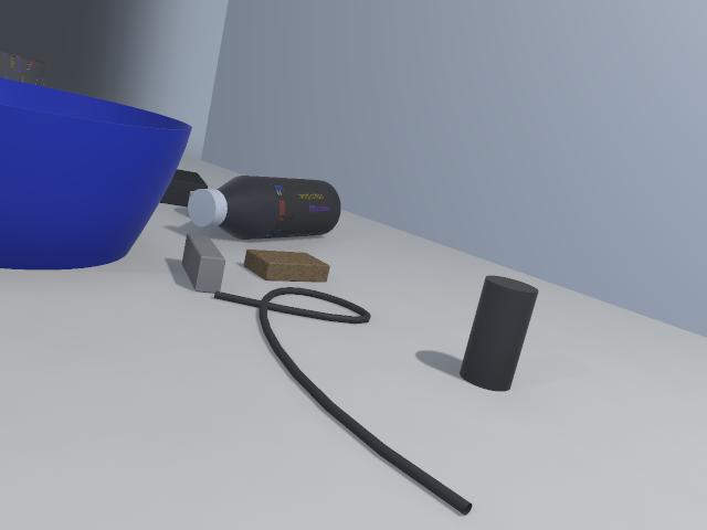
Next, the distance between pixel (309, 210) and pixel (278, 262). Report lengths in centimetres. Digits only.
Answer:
14
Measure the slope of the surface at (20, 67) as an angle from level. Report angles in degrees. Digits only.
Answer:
88
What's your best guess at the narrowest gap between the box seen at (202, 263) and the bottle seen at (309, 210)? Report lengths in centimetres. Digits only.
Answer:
7
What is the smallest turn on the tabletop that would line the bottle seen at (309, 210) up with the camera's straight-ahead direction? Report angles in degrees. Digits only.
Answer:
30
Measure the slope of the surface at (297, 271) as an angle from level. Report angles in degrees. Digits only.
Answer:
89
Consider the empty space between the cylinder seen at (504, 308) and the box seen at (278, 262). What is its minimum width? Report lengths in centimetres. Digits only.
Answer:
15
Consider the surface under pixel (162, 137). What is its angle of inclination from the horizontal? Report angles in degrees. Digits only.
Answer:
82
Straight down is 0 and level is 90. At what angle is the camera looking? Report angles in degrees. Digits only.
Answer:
78
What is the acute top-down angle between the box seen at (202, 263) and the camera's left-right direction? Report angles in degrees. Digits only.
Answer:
68
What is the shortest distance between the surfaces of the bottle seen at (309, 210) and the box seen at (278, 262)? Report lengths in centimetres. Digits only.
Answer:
5
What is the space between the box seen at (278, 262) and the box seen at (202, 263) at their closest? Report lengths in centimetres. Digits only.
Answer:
3
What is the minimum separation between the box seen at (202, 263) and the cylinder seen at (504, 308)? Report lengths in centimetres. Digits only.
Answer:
15
